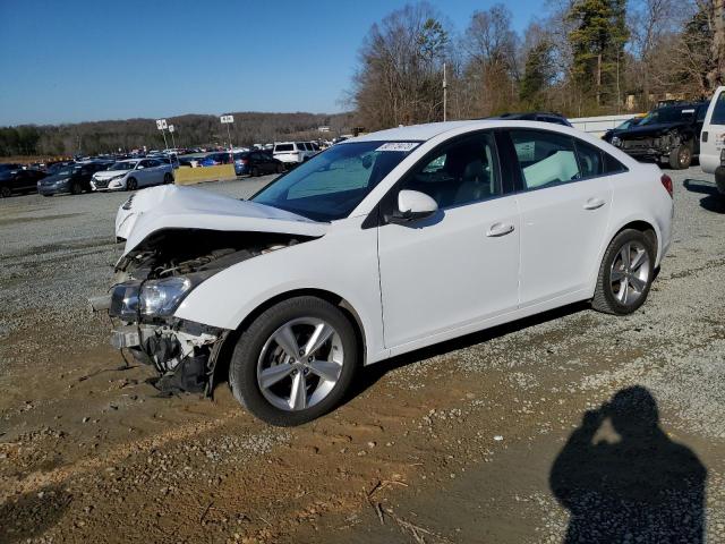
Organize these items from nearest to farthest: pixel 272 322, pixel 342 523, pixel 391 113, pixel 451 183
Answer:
pixel 342 523
pixel 272 322
pixel 451 183
pixel 391 113

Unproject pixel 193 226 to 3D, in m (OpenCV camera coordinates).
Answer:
(-0.93, -0.25, 3.09)

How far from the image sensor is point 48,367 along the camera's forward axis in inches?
175

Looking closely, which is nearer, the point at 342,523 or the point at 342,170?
the point at 342,523

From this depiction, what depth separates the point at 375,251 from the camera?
11.1 feet

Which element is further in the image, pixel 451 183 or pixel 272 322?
pixel 451 183

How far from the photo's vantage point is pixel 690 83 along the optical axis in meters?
38.6

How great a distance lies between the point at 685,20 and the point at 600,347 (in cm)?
5000

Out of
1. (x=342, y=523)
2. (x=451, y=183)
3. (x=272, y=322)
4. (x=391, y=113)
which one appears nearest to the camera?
(x=342, y=523)

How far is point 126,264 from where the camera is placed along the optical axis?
3715 millimetres

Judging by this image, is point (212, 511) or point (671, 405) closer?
point (212, 511)

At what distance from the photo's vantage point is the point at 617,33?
186ft

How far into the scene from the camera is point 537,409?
11.1 feet

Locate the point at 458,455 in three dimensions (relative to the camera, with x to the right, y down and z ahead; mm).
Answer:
(505, 964, 2963)

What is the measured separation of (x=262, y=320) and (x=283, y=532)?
110 cm

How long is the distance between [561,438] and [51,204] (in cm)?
2404

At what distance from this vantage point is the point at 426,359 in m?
4.18

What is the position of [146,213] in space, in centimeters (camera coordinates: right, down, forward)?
(-132, -36, 343)

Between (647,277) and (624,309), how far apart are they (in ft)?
1.29

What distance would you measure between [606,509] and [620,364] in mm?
1645

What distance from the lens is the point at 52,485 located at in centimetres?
290

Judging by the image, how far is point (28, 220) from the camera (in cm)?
1636

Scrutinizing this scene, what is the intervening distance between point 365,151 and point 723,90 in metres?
8.96
